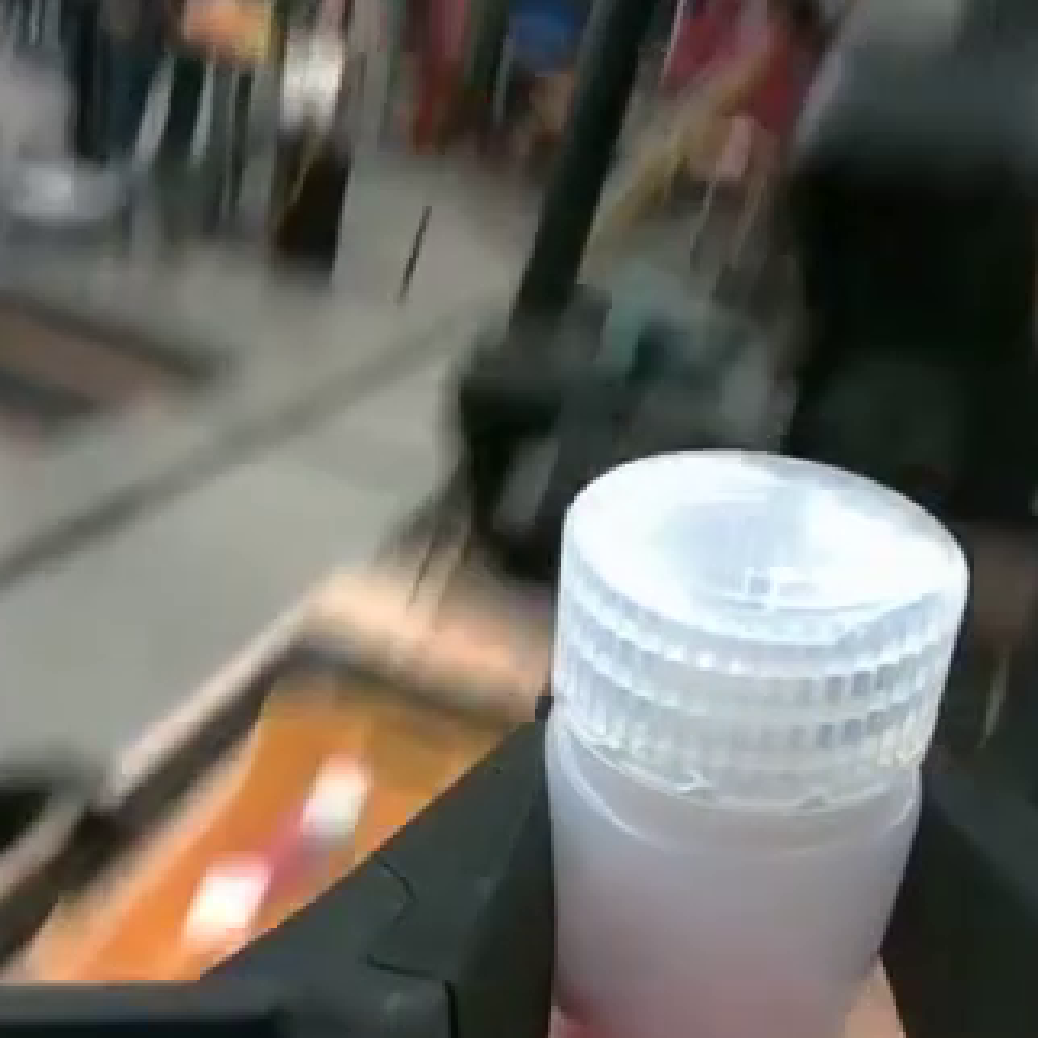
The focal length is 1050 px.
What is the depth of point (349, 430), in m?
3.125
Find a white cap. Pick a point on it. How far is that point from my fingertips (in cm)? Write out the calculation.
Where the fingertips would meet: pixel (718, 772), depth ≈ 11.0 cm
White cap: pixel (765, 585), depth ≈ 7.3 cm
Forward = object depth − fingertip depth = 7.3 − 11.0 = -3.7 cm
Right of the fingertips ≈ 0.0 cm
Down from the fingertips ≈ -1.9 cm
Straight-line distance = √(forward² + right² + down²) = √((-3.7)² + 0.0² + (-1.9)²) = 4.2 cm
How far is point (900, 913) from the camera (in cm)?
9.1
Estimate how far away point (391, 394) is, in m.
3.475
